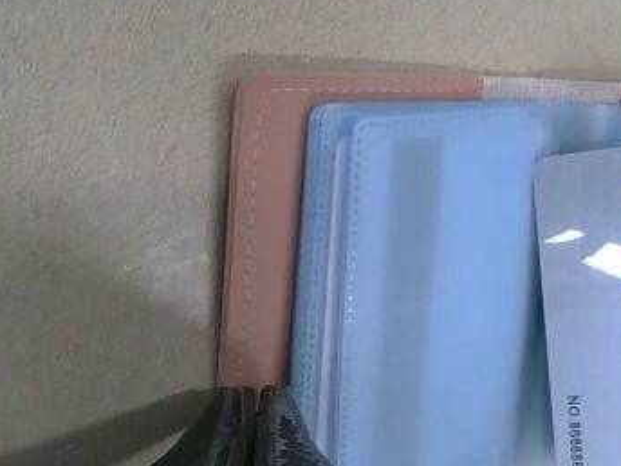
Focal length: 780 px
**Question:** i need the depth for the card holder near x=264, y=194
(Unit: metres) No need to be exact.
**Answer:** Around 0.14 metres.

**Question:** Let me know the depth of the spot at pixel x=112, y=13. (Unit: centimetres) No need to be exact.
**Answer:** 12 centimetres from the camera.

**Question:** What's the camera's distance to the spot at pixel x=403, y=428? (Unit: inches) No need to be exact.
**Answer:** The depth is 7 inches.

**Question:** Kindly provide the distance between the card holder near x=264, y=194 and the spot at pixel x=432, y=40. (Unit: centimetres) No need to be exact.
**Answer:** About 5 centimetres, straight-line.

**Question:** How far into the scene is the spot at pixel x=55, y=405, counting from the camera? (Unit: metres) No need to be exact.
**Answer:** Its depth is about 0.13 metres.

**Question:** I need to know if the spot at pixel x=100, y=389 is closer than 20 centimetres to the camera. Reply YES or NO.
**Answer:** YES

